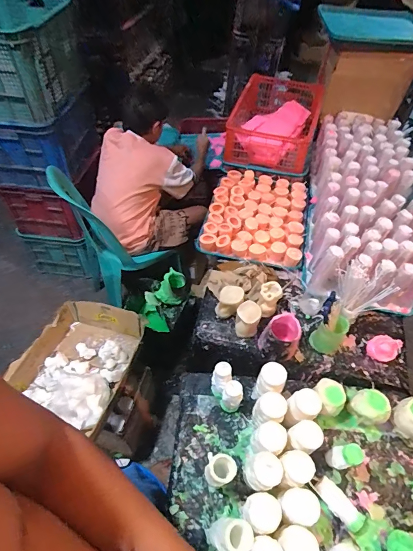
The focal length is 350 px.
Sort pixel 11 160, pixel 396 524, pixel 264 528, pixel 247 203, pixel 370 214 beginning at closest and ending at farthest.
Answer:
pixel 264 528 → pixel 396 524 → pixel 370 214 → pixel 247 203 → pixel 11 160

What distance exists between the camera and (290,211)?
46.78 inches

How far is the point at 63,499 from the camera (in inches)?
14.27

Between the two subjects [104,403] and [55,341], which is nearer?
[104,403]

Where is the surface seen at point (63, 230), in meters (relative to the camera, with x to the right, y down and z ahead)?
(-0.665, -0.199, 1.625)

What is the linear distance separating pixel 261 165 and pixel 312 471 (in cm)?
106.6

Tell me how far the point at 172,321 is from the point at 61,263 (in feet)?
2.511

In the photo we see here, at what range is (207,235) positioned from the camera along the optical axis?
1.098m

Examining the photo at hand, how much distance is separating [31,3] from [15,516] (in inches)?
66.79

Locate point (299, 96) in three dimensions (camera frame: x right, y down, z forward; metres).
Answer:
(0.411, -0.782, 1.581)

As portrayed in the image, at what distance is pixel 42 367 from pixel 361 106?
175.5 cm

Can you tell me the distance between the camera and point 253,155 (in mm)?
1330

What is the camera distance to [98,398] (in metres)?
1.073

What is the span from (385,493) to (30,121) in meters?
1.506

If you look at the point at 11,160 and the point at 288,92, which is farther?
the point at 288,92

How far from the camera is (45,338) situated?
3.901 ft

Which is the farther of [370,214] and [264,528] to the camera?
[370,214]

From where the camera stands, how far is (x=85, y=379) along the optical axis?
3.621 feet

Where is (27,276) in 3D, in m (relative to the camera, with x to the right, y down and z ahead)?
(-0.940, 0.012, 1.820)

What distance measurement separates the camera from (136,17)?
7.578 ft

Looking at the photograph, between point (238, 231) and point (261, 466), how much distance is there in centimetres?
70.7

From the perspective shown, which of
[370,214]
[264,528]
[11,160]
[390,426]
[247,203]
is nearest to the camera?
[264,528]

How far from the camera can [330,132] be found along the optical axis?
131.6cm
